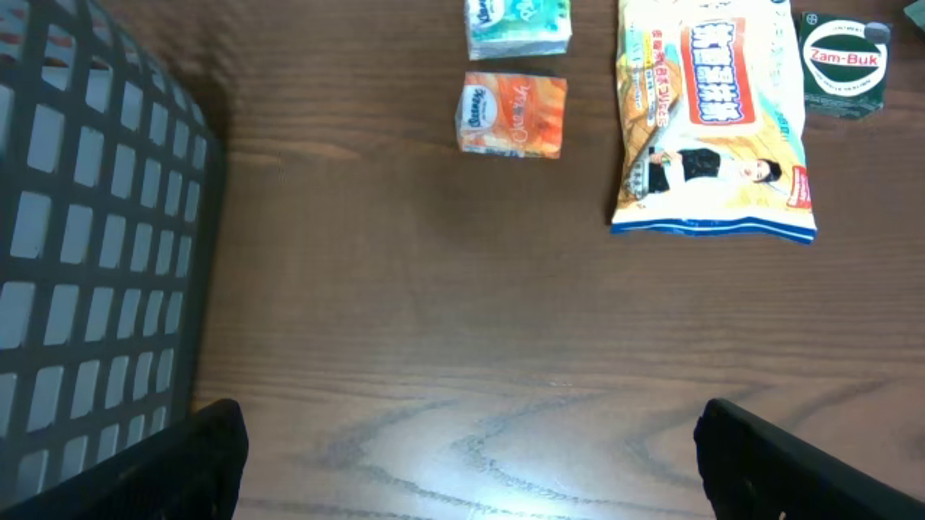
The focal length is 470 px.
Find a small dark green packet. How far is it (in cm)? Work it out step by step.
Pixel: (843, 44)
Edges: (803, 63), (886, 71)
Span in the image = √((886 − 803)² + (71 − 63)²) = 83 px
Real span ≈ 5.5 cm
Distance from the camera = focal length × real span ÷ span in the image = 470 × 5.5 ÷ 83 = 31.1 cm
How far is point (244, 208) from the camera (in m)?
0.354
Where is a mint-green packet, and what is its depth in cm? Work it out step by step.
Pixel: (515, 28)
Edges: (467, 30), (571, 30)
Span in the image = 571 − 467 = 104 px
Real span ≈ 7.3 cm
Distance from the camera = focal length × real span ÷ span in the image = 470 × 7.3 ÷ 104 = 33.0 cm
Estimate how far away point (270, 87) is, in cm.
36.4
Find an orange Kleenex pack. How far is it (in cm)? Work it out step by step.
Pixel: (512, 103)
Edges: (457, 110), (562, 119)
Span in the image = √((562 − 457)² + (119 − 110)²) = 105 px
Real span ≈ 7.3 cm
Distance from the camera = focal length × real span ÷ span in the image = 470 × 7.3 ÷ 105 = 32.7 cm
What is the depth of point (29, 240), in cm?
18.3
